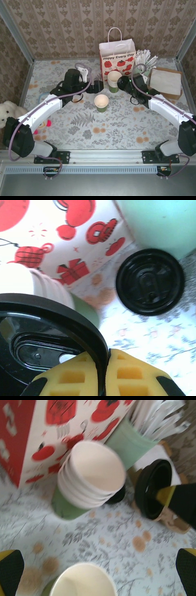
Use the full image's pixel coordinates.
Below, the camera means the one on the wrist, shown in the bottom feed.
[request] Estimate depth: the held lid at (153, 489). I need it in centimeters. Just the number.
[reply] 27.2
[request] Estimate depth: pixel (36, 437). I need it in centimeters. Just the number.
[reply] 20.6
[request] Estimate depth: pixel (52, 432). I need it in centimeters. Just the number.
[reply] 21.7
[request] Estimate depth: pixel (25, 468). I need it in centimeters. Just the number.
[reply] 25.6
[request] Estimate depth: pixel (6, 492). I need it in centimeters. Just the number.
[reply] 29.8
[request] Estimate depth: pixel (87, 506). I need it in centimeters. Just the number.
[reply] 24.2
